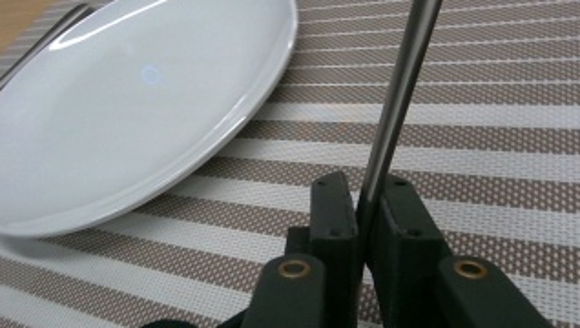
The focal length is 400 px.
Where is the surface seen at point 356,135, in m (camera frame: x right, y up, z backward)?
(0.028, 0.011, -0.162)

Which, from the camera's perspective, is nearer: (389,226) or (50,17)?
(389,226)

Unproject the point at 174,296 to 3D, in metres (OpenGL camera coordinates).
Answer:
(-0.042, -0.049, -0.147)

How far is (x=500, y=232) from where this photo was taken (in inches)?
4.59

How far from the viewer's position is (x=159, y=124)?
211mm

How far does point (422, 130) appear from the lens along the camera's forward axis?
0.151 metres

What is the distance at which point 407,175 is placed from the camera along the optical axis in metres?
0.141

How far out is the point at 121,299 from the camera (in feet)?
0.509

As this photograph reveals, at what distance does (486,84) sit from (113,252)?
16.8 centimetres

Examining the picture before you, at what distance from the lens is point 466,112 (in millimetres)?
149

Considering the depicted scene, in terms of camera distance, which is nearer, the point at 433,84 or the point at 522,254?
the point at 522,254

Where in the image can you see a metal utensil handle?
(407, 84)

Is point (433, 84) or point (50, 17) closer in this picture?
point (433, 84)

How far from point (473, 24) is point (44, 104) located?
0.252 metres

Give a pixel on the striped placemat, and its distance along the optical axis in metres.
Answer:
(524, 148), 0.131 metres

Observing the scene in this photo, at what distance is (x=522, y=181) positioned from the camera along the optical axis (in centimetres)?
12.4

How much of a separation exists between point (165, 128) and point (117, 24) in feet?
0.409

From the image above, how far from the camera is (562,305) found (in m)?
0.099
